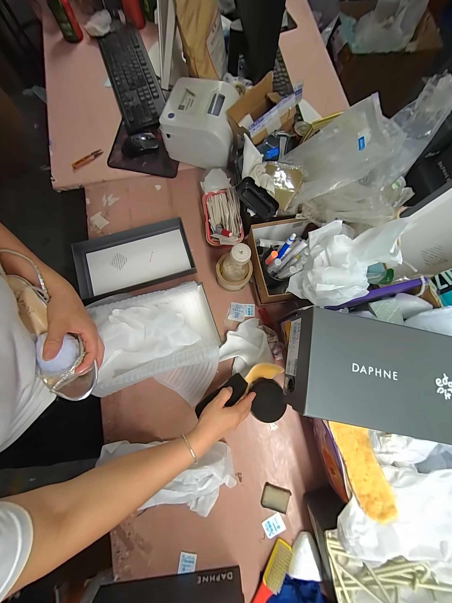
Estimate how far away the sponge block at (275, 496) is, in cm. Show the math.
Edge pixels: (261, 493), (288, 502)
Real size ≈ 6.5 cm
Apparent size = √((288 - 261)² + (502 - 493)²) = 28 px
Focal length ≈ 210 px
Distance = focal length · real size / apparent size = 210 · 6.5 / 28 = 48.8 cm
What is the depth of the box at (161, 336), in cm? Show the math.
Edge pixels: (102, 342), (220, 342)
Real size ≈ 27.4 cm
Apparent size = 220 - 102 = 118 px
Distance = focal length · real size / apparent size = 210 · 27.4 / 118 = 48.8 cm
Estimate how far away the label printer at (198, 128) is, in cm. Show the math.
Edge pixels: (198, 78), (198, 168)
Real size ≈ 25.0 cm
Apparent size = 168 - 78 = 90 px
Distance = focal length · real size / apparent size = 210 · 25.0 / 90 = 58.3 cm
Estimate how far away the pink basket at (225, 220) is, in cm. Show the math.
Edge pixels: (220, 190), (228, 246)
Real size ≈ 16.0 cm
Apparent size = √((228 - 220)² + (246 - 190)²) = 57 px
Distance = focal length · real size / apparent size = 210 · 16.0 / 57 = 58.9 cm
